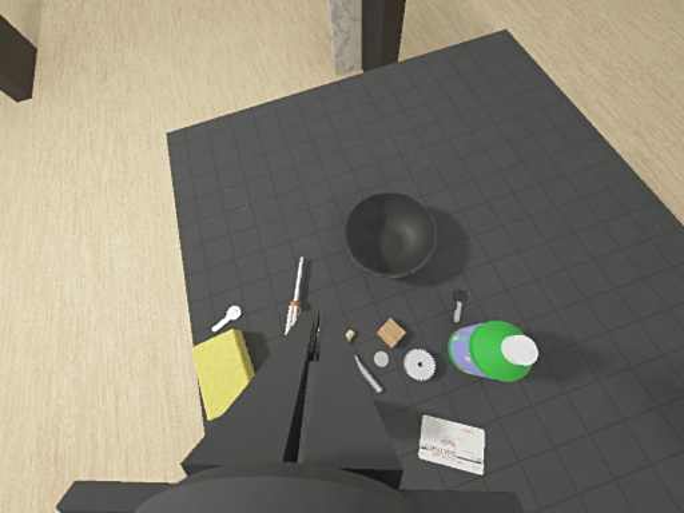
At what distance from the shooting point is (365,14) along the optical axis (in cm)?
149.9

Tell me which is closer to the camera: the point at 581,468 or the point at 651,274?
the point at 581,468

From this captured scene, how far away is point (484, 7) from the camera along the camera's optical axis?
6.517 ft

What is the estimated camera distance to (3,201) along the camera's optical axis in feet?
5.452

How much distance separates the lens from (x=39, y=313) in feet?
4.564

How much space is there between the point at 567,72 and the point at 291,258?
2.317 metres

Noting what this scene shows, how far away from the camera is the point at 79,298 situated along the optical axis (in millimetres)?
1404

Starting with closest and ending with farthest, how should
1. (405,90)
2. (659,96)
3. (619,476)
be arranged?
(619,476) < (405,90) < (659,96)

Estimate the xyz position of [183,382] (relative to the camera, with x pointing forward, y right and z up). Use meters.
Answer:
(1.228, -0.737, -0.588)

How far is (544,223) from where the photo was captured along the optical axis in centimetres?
47.4

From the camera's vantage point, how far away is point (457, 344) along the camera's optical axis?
1.233 feet

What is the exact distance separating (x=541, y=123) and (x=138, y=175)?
2042mm

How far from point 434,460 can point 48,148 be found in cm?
274.4

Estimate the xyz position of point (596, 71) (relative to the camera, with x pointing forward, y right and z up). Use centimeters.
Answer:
(170.1, 164.3, 119.4)

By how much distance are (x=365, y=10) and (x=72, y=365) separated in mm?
2410

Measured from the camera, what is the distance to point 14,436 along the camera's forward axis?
47.17 inches

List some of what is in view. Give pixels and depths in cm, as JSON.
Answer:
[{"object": "block", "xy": [390, 333], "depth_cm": 41.2}, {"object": "gear", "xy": [422, 368], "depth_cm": 39.0}, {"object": "sponge", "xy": [222, 370], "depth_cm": 39.1}, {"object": "bowl", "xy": [390, 234], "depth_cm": 48.2}, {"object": "screwdriver", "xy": [295, 302], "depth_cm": 43.6}, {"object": "coin", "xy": [381, 358], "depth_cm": 41.4}]

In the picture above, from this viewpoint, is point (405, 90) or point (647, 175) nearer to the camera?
point (405, 90)
